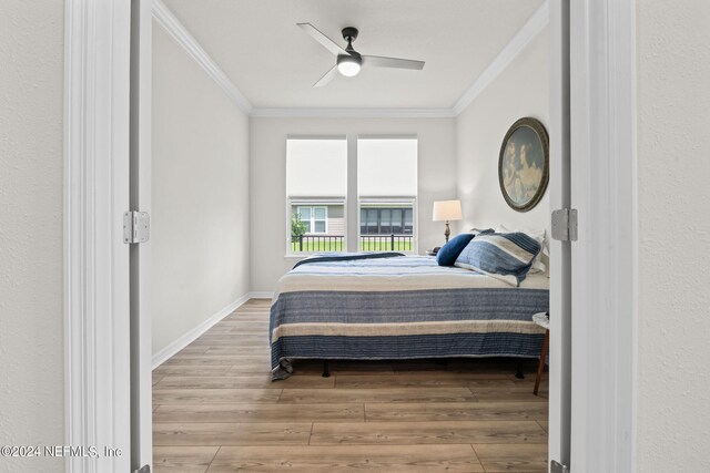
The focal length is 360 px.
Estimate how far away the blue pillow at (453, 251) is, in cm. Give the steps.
Opposite edges: (464, 233), (440, 266)
Real size ~ 37.5 cm
Size in pixels = sqrt((464 - 440)**2 + (266 - 233)**2) = 41 px
Distance = focal length * real size / size in pixels = 360 * 37.5 / 41 = 329.3 cm
